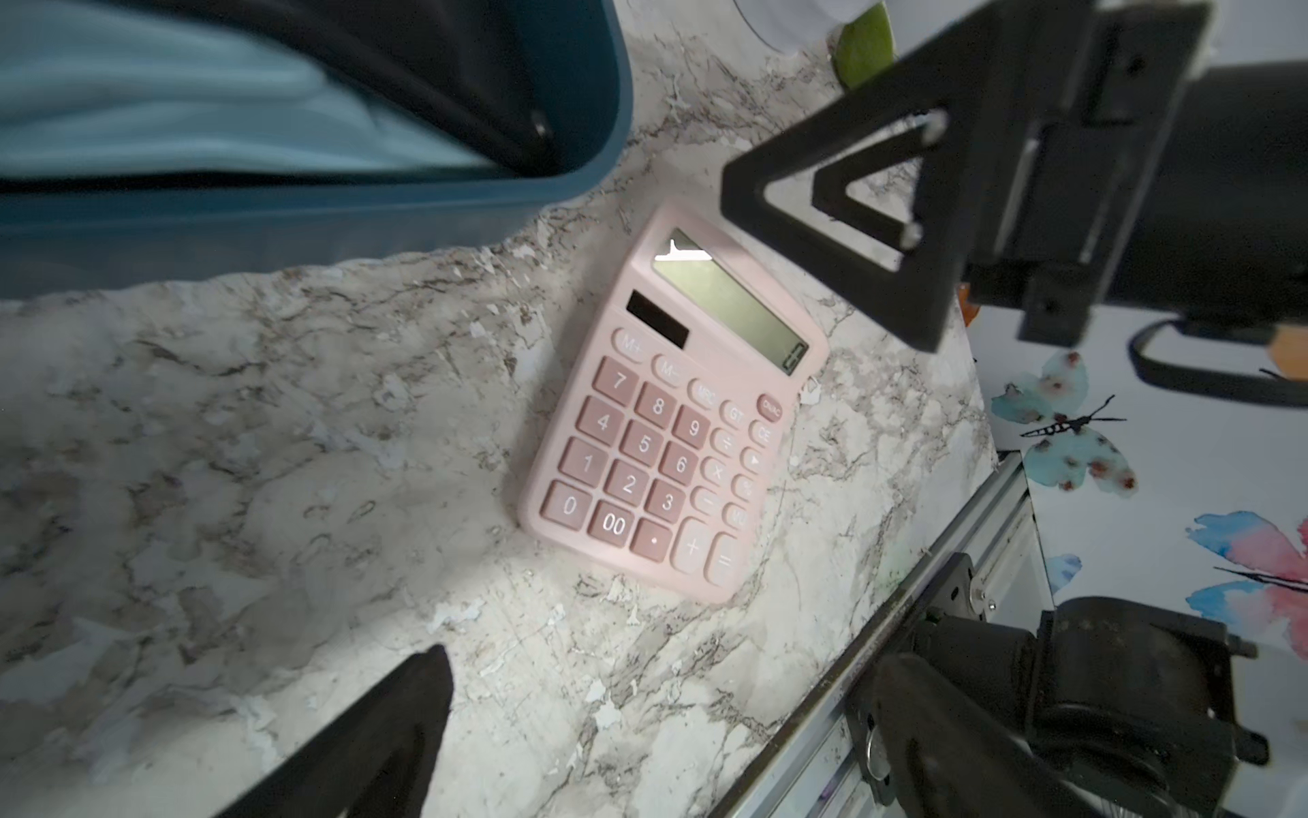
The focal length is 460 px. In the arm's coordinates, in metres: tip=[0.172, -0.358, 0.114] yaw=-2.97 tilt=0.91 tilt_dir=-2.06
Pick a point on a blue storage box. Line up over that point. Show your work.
Blue storage box: pixel (147, 225)
Going straight down, the gripper lands at: (494, 605)
Gap right in the picture ≈ -0.091 m
Gap up in the picture ≈ 0.079 m
Picture right, in the arm's axes = (cos(yaw), sin(yaw)) = (cos(-2.97), sin(-2.97)) = (-0.985, -0.171)
Picture up, in the arm's axes = (-sin(yaw), cos(yaw)) = (0.171, -0.985)
Move = gap right * picture right + gap up * picture up = -0.091 * (-0.985, -0.171) + 0.079 * (0.171, -0.985) = (0.103, -0.062) m
Target = tip + move = (0.172, -0.358) + (0.103, -0.062) = (0.275, -0.420) m
Length of the move = sqrt(0.103^2 + (-0.062)^2) = 0.120 m
Lined up already (within 0.02 m)? 0.120 >= 0.02, so no
